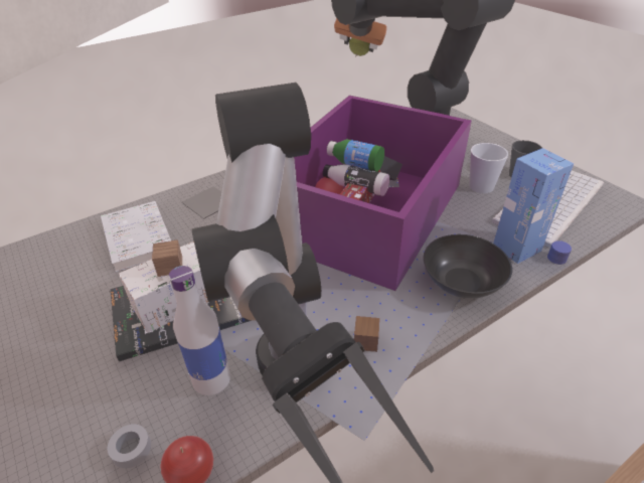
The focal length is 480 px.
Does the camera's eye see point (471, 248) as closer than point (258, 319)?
No

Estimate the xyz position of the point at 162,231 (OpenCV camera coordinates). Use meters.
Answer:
(-0.336, -0.020, 1.008)

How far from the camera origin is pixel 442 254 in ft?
3.074

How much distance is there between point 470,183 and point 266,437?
2.481 ft

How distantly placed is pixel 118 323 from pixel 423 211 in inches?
22.84

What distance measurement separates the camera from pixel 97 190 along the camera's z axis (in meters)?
2.600

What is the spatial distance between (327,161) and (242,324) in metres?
0.473

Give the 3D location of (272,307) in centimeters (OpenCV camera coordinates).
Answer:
(-4.6, 6.1, 44.4)

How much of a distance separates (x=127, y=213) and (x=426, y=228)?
0.649 metres

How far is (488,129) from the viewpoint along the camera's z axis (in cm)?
137.4

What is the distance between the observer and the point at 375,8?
114.7cm

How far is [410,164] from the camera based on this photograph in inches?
46.33

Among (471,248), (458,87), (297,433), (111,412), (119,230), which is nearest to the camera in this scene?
(297,433)

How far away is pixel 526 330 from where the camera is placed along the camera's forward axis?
1.817 m

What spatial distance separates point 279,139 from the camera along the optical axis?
506mm

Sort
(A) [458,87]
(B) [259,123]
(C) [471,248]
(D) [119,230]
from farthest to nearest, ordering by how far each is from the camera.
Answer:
1. (A) [458,87]
2. (D) [119,230]
3. (C) [471,248]
4. (B) [259,123]

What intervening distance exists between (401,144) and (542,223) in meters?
0.391

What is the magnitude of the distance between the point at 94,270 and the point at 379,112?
71.7cm

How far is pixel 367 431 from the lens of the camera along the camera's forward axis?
2.252 feet

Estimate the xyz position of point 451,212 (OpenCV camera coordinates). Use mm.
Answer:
(291, -64, 1076)

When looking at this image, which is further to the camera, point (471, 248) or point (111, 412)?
point (471, 248)

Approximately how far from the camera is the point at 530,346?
5.776ft

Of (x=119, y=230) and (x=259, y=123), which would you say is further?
(x=119, y=230)
